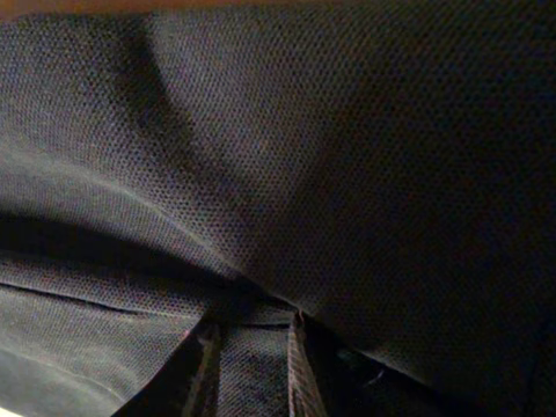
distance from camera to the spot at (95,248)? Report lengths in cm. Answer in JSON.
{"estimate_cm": 10.5}
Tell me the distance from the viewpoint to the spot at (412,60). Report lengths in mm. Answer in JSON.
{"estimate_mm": 61}
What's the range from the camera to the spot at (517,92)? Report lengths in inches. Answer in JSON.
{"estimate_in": 2.3}
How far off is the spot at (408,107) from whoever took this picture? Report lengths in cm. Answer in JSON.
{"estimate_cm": 6.4}
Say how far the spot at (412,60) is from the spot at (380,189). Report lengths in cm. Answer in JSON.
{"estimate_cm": 2.2}
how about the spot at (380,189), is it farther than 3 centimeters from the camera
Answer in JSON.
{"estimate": true}
